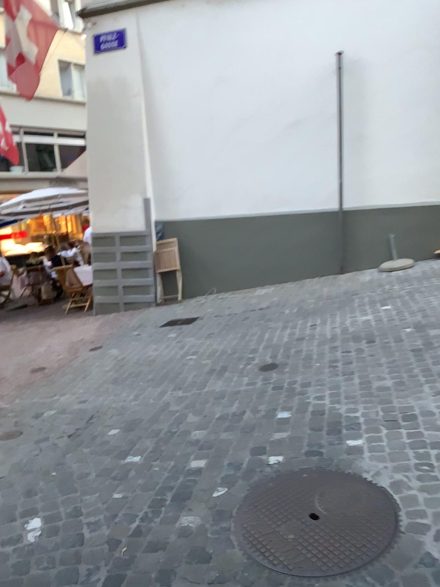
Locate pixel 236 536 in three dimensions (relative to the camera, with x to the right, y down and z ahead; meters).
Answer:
(0.07, 1.05, 2.06)

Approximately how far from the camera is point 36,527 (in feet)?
7.52

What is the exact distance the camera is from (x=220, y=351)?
4.67m

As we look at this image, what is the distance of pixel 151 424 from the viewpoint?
131 inches

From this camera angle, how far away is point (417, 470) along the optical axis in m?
2.30

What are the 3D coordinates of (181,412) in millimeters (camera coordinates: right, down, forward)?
(-267, 883, 3439)

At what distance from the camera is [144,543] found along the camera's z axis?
212cm

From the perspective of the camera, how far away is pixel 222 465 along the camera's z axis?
264cm

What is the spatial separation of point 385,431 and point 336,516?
74cm

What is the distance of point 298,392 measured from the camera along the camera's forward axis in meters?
3.41

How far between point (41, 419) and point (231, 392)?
148 centimetres

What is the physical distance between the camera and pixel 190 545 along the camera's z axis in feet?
6.74

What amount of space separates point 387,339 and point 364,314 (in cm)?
80

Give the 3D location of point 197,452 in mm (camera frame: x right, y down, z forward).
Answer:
(-127, 954, 2836)

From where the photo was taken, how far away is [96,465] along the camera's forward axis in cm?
284

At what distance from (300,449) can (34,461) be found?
163 centimetres

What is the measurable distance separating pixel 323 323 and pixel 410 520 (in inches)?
114
